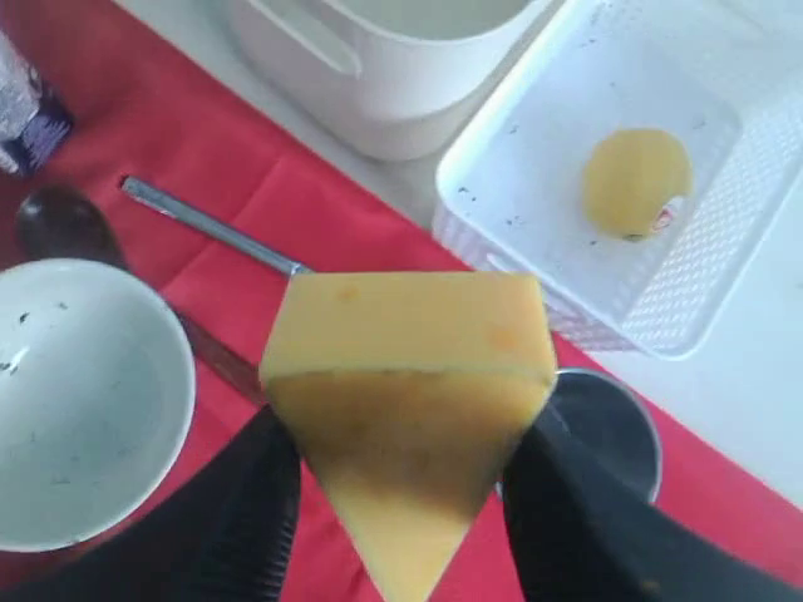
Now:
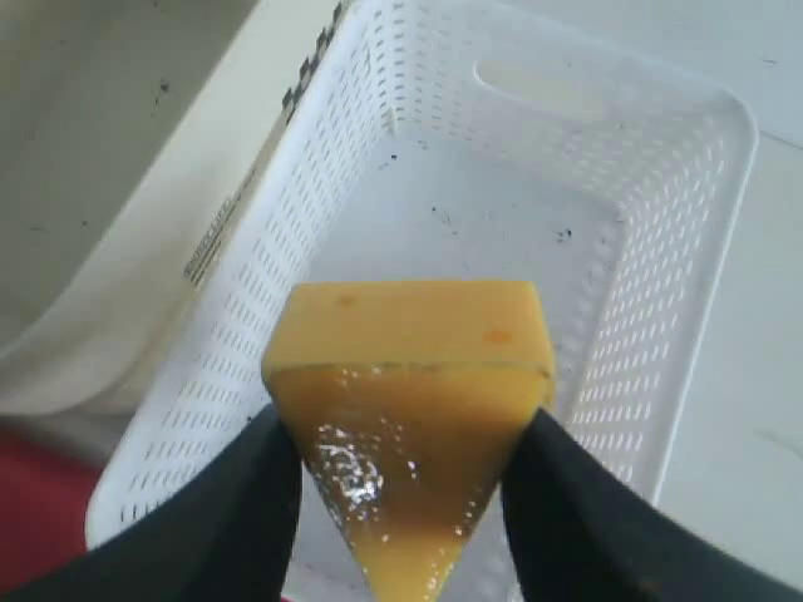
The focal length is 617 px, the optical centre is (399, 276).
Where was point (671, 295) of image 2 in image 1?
[785, 151]
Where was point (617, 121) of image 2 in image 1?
[771, 43]
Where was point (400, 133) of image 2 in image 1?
[603, 23]
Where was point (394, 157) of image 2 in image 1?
[592, 41]
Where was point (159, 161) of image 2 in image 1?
out of view
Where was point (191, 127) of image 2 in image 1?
out of view
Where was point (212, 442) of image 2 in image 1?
[453, 184]
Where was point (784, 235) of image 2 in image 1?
out of view
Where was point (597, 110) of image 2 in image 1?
[760, 33]
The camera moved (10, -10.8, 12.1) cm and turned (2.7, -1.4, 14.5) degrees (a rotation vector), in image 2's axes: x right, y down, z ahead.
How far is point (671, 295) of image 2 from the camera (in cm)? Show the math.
Match in image 1: (785, 151)
Lens distortion: small
Corrected for the turn = (785, 151) rotated by (-2.7, 1.4, -14.5) degrees = (761, 85)
Parallax in y = 85 - 295 = -210 px
Pixels from centre = 85 - 276 = -191 px
Depth = (focal length * move down - pixels from centre * move ahead) / parallax = (617 * (-10.8) - (-191) * 12.1) / (-210) = (-6663.6 - (-2311.1)) / (-210) = -4352.5 / (-210) = 20.7 cm
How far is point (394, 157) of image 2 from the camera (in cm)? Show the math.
Match in image 1: (592, 41)
Lens distortion: small
Corrected for the turn = (592, 41) rotated by (-2.7, 1.4, -14.5) degrees = (544, 30)
Parallax in x = 544 - 394 = 150 px
Pixels from centre = 544 - 399 = 145 px
Depth = (focal length * move right - pixels from centre * move ahead) / parallax = (617 * 10 - 145 * 12.1) / 150 = (6170 - 1754.5) / 150 = 4415.5 / 150 = 29.4 cm
